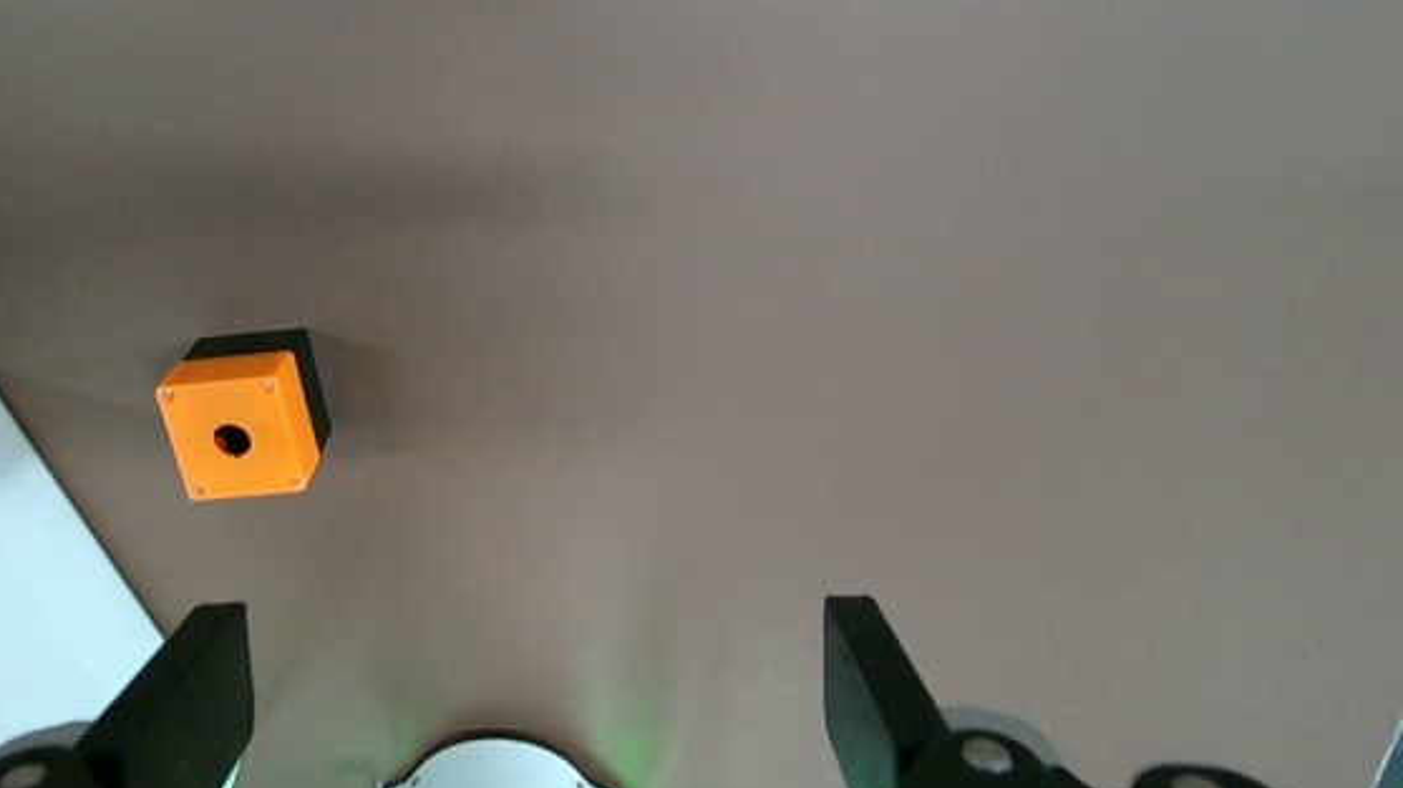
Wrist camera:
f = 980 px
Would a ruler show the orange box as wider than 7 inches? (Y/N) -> N
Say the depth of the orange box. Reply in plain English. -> Relative to the camera, the orange box sits at a depth of 21.9 inches.
